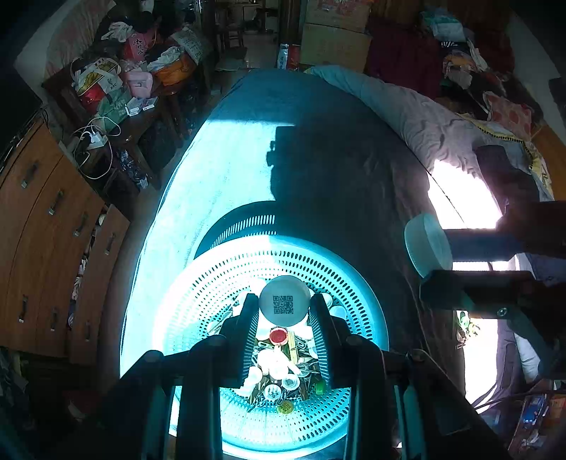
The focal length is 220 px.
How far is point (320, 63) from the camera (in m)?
1.06
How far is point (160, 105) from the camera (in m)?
0.90
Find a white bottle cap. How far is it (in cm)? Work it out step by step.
Pixel: (286, 297)
Opposite edges: (279, 326), (289, 275)
Span in the image = √((289 − 279)² + (326 − 275)²) = 52 px
Real span ≈ 3.0 cm
Distance = focal length × real span ÷ span in the image = 220 × 3.0 ÷ 52 = 12.7 cm
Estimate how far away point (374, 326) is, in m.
0.30
